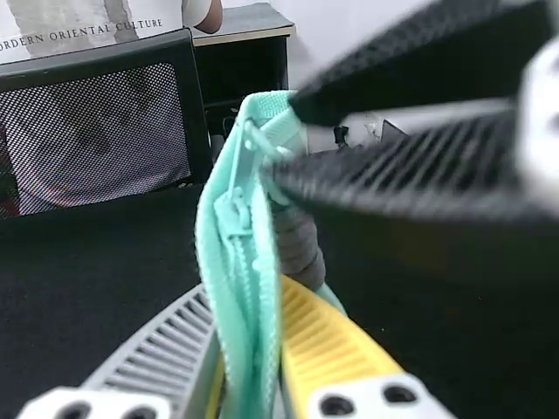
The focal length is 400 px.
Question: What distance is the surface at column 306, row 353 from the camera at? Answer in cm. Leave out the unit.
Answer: 8.8

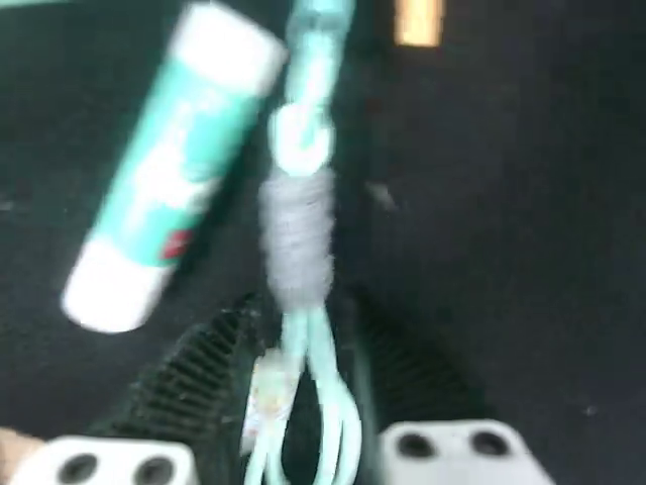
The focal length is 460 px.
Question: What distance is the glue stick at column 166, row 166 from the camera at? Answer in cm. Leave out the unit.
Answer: 10.5

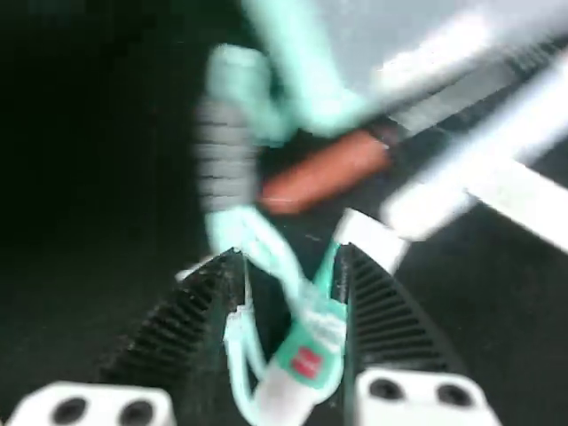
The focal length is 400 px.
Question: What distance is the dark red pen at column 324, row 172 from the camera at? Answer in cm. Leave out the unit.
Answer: 14.3

